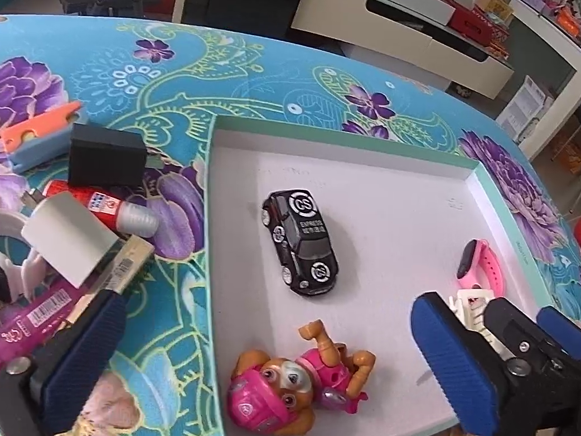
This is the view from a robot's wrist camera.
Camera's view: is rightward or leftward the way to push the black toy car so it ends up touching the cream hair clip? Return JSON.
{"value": "rightward"}
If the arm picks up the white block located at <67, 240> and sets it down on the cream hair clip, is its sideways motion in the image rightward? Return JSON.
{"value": "yes"}
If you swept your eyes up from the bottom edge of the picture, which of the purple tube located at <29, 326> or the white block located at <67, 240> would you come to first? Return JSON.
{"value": "the purple tube"}
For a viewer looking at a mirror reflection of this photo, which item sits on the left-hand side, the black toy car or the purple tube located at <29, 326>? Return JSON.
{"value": "the black toy car"}
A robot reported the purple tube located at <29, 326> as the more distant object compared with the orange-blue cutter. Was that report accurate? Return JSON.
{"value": "no"}
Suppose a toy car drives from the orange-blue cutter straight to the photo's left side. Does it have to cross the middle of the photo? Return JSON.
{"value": "no"}
